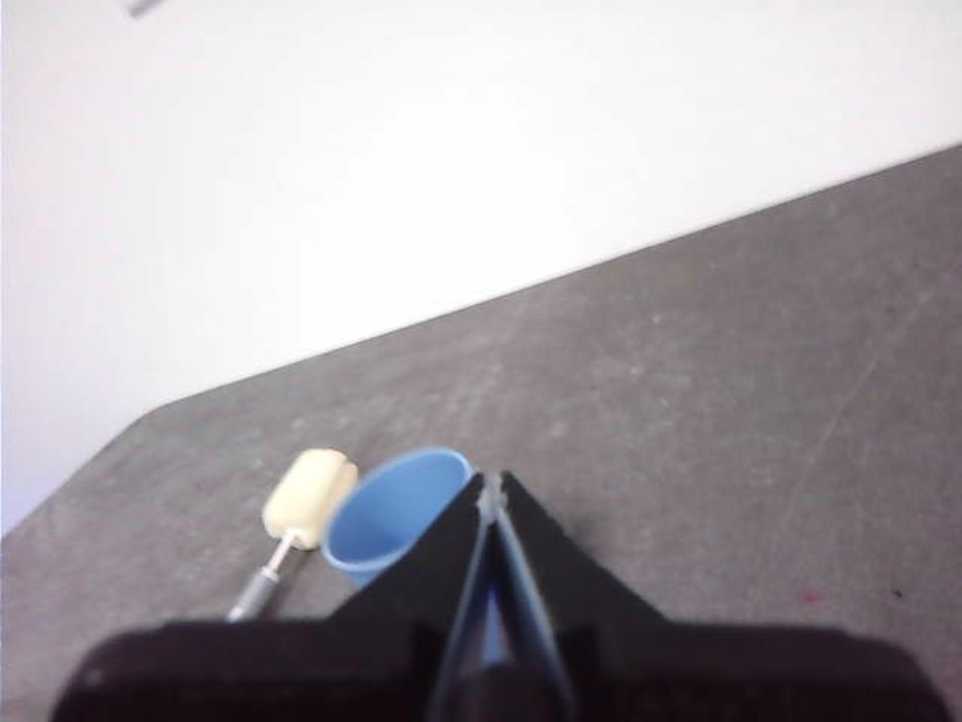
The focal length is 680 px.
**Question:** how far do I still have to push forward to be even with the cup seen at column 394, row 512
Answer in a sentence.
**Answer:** That'd be 19.9cm.

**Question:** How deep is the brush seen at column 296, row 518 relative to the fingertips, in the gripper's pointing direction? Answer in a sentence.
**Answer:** That'd be 32.4cm.

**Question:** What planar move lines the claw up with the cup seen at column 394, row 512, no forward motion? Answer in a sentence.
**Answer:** The offset is 5.3cm left and 13.9cm down.

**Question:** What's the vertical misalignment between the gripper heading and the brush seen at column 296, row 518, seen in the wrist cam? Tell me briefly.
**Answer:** 22.8cm down in the wrist view.

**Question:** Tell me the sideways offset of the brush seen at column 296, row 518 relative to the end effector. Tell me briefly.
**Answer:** Looks like 14.9cm left.

